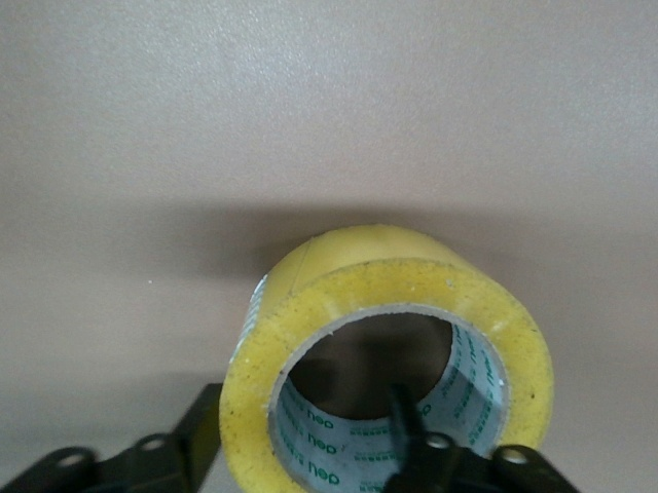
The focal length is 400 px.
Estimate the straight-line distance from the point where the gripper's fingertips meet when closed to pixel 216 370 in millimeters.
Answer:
41

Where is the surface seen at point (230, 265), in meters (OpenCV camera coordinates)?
(-0.040, 0.006, 0.158)

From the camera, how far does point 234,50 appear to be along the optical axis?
138mm

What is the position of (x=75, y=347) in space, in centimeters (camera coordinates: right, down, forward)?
(-10.5, 3.9, 16.1)

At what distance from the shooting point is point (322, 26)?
13.8 centimetres

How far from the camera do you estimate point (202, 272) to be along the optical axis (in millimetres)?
157

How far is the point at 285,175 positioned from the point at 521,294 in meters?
0.112

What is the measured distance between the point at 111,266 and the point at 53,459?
7.2cm

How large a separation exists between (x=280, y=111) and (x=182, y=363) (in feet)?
0.359

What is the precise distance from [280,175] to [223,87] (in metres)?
0.036

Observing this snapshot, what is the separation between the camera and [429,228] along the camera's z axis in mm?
160

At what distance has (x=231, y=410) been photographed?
11.8cm

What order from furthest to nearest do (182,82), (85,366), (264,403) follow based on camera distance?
1. (85,366)
2. (182,82)
3. (264,403)

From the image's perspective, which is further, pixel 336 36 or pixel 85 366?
pixel 85 366

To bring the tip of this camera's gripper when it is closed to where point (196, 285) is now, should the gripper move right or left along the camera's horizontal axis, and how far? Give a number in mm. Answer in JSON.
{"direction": "left", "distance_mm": 44}

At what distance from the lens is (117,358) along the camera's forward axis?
16.4cm

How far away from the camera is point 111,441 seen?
0.173 metres

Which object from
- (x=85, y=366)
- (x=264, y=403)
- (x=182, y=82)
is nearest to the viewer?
(x=264, y=403)

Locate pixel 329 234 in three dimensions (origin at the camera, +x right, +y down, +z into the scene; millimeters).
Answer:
(-1, -6, 151)

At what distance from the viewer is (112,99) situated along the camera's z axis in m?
0.139

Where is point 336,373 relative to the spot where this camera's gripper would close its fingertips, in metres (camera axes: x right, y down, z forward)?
(0.012, -0.009, 0.009)

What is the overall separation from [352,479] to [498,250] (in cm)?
10.6

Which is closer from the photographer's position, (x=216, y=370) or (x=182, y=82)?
(x=182, y=82)

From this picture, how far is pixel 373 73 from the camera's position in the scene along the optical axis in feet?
0.472

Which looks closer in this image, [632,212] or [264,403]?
[264,403]

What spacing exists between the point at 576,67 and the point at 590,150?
0.107 ft

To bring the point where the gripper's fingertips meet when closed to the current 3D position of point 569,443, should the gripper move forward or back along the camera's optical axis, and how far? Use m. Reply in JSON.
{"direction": "forward", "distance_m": 0.030}
